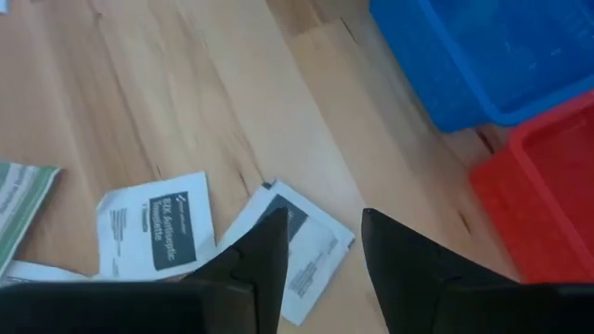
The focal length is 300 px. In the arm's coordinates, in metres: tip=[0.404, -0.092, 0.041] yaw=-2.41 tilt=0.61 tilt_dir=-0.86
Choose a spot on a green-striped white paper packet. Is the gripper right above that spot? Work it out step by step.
Green-striped white paper packet: at (25, 180)
Spot straight below the gripper: (317, 226)
Gap right in the image ~ -0.154 m
Gap up in the image ~ 0.023 m
Image right, in the arm's axes = (cos(yaw), sin(yaw)) = (cos(-2.41), sin(-2.41)) = (-0.744, -0.668)
Image up, in the arm's axes = (-sin(yaw), cos(yaw)) = (0.668, -0.744)
Move = gap right * image right + gap up * image up = -0.154 * (-0.744, -0.668) + 0.023 * (0.668, -0.744) = (0.130, 0.086) m
Target = tip + move = (0.404, -0.092) + (0.130, 0.086) = (0.534, -0.006) m
Distance to move = sqrt(0.130**2 + 0.086**2) = 0.156 m
Lined up (within 0.02 m)? 0.156 >= 0.02, so no
